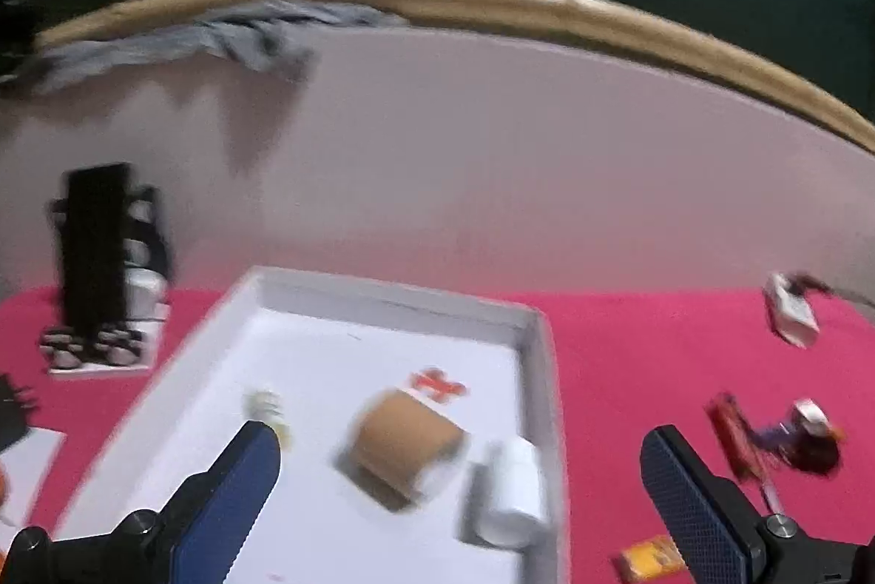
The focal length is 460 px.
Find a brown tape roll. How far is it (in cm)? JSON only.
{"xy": [405, 443], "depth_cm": 23.2}
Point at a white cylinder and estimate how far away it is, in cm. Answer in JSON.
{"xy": [512, 514], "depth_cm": 21.3}
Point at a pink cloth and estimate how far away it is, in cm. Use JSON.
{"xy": [640, 363], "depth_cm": 38.3}
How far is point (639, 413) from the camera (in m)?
0.329
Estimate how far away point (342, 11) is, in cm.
31.0
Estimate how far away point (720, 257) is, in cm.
49.3
